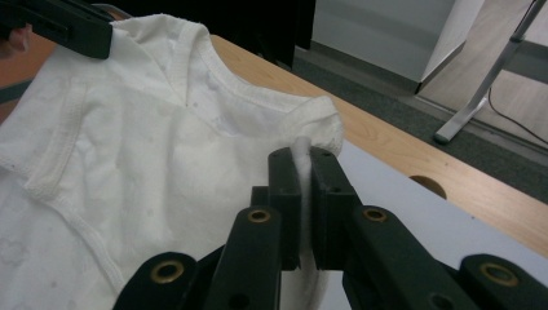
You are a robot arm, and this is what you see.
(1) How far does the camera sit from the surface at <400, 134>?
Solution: 16.0 in, roughly.
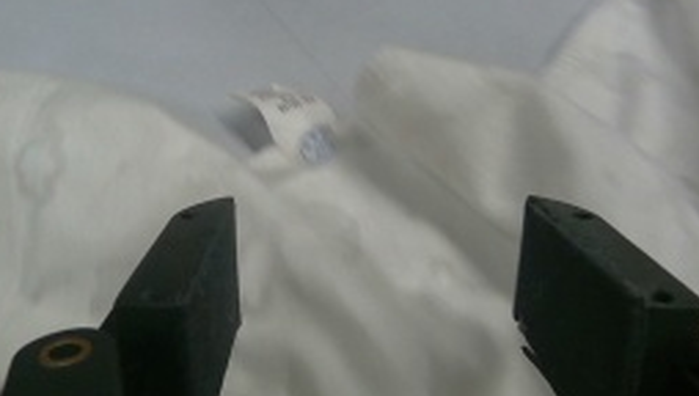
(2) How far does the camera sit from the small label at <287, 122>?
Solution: 6.7 in, roughly.
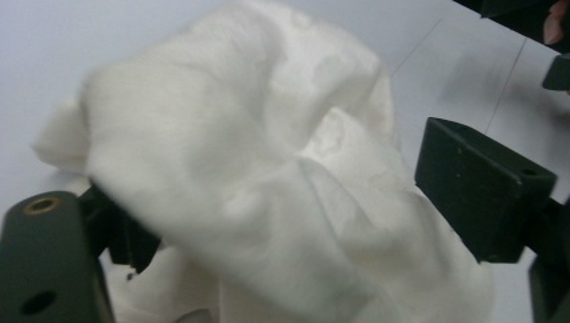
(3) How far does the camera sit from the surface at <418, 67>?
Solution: 11.1 in, roughly.
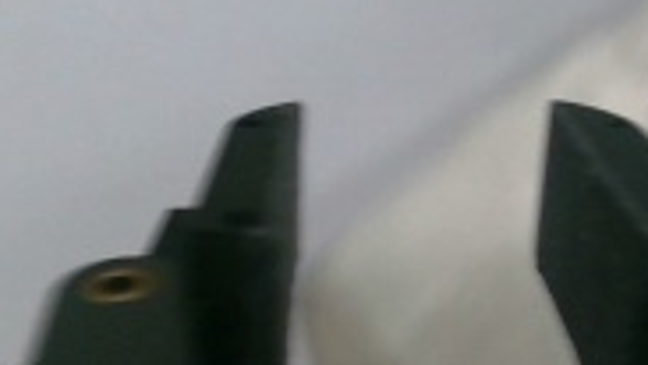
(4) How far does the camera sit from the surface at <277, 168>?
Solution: 3.9 in, roughly.
